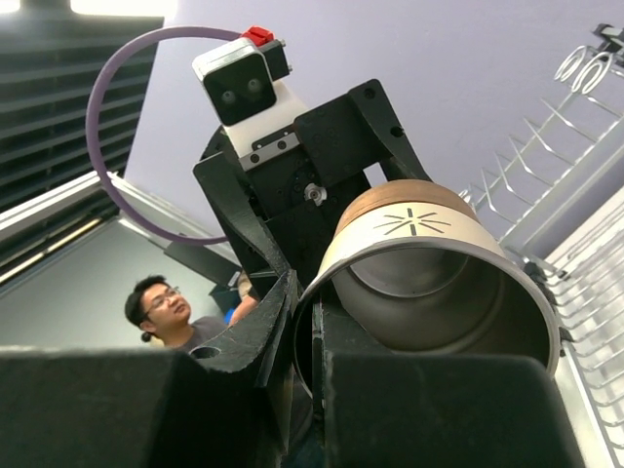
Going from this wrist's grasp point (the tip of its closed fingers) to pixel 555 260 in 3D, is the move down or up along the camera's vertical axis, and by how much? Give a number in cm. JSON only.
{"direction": "down", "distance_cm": 3.4}

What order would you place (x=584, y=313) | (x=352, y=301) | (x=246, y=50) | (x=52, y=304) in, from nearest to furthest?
(x=352, y=301), (x=246, y=50), (x=584, y=313), (x=52, y=304)

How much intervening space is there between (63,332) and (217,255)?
2.285 metres

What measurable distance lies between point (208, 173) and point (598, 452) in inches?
20.66

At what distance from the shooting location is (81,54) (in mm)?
2492

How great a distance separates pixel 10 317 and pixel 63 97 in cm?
153.5

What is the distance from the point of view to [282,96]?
26.1 cm

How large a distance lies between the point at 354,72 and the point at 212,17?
28.9 centimetres

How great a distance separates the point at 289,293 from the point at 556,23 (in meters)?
0.691

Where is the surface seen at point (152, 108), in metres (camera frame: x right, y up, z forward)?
(-0.365, 0.268, 0.830)

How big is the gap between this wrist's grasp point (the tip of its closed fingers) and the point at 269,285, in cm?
9.0

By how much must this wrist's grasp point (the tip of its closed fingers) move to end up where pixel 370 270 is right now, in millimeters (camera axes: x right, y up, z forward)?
(31, -1, 42)

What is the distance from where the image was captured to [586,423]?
46.7cm

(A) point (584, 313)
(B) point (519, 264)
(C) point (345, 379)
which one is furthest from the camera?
(B) point (519, 264)

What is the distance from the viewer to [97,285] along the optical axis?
2941 mm

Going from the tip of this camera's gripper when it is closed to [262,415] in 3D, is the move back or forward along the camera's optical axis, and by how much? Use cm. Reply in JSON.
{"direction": "back", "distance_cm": 9.4}

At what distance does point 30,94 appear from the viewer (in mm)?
2311

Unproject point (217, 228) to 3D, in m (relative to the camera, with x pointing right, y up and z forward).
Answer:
(-0.247, 0.007, 0.927)

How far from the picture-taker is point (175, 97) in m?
0.802

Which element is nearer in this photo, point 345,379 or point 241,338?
point 345,379

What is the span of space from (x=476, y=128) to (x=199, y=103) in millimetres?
550

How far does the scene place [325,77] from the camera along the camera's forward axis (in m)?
0.713

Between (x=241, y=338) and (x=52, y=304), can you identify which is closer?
(x=241, y=338)

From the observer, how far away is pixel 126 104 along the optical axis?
298.7cm

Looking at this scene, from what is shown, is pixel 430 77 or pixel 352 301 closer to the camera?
pixel 352 301

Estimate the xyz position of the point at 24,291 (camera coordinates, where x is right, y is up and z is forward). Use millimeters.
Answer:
(-2120, -428, 2718)

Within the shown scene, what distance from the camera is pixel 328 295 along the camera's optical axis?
113mm
